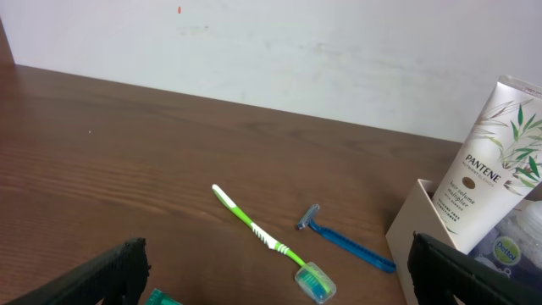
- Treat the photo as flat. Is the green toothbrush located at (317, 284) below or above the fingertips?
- below
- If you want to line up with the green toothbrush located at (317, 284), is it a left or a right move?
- right
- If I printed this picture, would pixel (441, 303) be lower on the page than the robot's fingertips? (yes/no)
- yes
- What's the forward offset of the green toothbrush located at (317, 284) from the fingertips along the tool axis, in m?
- about 0.107 m
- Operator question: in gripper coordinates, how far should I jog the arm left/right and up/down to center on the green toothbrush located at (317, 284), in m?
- right by 0.042 m, down by 0.152 m
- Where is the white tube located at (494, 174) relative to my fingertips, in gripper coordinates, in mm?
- right by 185 mm, down by 44 mm, forward by 126 mm
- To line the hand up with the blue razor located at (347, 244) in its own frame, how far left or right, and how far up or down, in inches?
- right by 3.4 in, down by 6.4 in
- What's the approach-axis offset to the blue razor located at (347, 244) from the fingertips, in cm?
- about 16.8 cm
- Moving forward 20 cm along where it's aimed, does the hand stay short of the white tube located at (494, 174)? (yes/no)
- no
